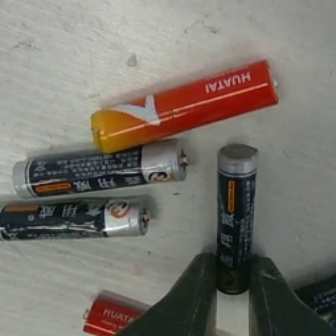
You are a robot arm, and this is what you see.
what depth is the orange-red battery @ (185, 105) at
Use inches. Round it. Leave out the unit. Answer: 5
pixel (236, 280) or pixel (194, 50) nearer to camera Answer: pixel (194, 50)
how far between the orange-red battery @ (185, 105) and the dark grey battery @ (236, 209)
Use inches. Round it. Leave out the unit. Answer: 1
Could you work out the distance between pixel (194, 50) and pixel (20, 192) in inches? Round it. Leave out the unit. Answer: 2
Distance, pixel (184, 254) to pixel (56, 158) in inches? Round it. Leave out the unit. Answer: 2
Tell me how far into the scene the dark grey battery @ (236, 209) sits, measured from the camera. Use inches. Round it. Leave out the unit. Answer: 5
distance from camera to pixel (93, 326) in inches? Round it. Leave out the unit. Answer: 6
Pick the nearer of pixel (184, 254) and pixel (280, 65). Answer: pixel (280, 65)
